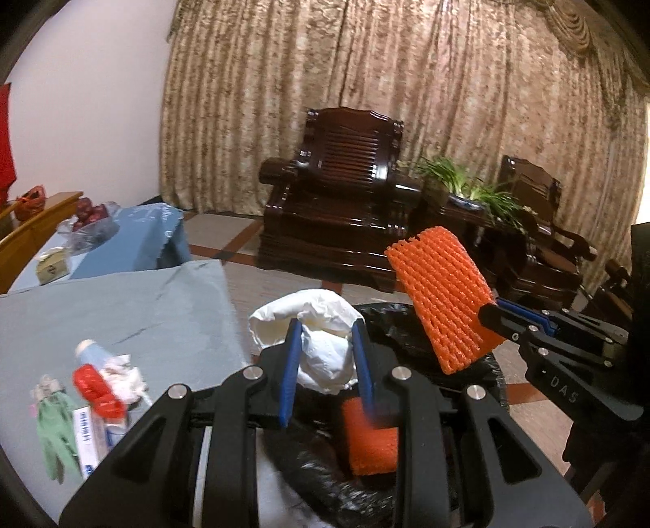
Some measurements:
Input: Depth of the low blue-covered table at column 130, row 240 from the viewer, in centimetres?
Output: 59.4cm
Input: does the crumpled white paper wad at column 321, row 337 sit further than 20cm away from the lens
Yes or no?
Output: no
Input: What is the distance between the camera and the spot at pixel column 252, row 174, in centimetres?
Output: 201.7cm
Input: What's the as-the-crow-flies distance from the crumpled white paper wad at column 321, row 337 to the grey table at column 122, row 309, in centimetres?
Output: 45.4cm
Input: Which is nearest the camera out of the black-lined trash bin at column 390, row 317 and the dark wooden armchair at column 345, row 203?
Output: the black-lined trash bin
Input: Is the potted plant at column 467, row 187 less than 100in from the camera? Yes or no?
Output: yes
